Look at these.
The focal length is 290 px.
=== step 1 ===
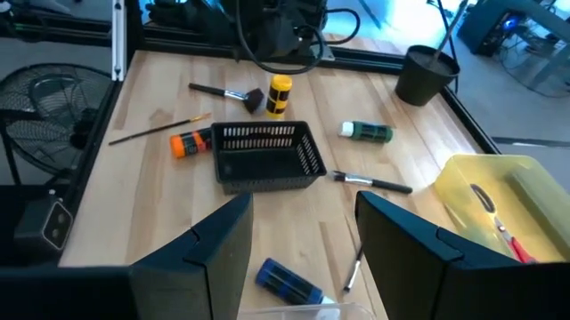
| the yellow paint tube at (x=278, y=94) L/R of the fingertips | Left. |
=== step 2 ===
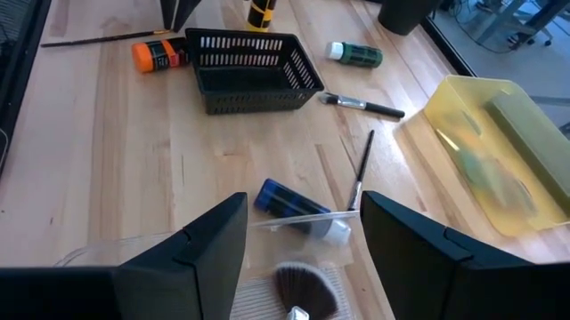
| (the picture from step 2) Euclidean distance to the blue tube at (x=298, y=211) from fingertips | 7.2in. |
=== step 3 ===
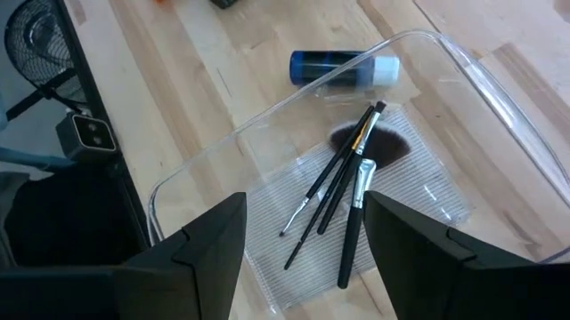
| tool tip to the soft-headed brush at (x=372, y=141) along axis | 6.3in. |
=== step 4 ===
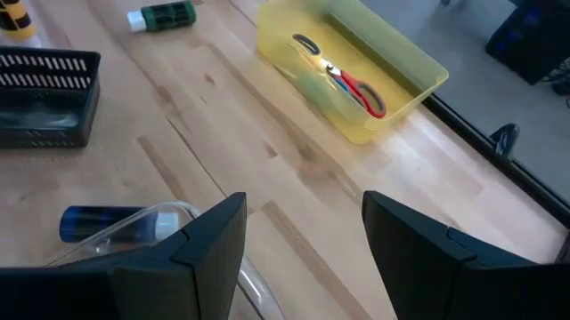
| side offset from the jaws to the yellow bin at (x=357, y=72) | Right by 4.5in. |
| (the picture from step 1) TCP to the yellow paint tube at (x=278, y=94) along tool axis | 15.0in. |
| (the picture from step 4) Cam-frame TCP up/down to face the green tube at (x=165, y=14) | Up. |
